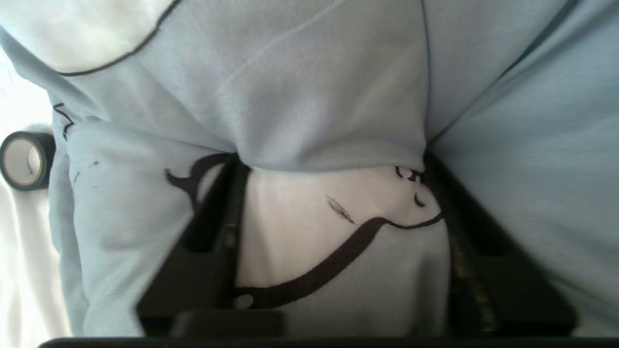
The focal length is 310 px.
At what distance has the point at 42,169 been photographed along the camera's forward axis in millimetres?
279

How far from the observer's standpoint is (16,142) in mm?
279

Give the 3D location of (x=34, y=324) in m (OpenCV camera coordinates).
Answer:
(-0.251, 0.137, 0.281)

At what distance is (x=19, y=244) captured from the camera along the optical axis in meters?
0.285

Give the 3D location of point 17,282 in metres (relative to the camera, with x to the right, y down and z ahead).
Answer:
(-0.270, 0.100, 0.285)

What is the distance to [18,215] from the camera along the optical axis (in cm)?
28.6

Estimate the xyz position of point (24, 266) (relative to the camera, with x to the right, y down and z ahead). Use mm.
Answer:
(-262, 85, 283)

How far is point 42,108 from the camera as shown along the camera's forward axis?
276 millimetres

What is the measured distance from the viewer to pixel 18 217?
0.285 metres

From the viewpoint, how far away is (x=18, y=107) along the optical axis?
28.6cm

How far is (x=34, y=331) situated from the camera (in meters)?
0.281

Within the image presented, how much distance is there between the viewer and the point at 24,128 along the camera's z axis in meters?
0.282
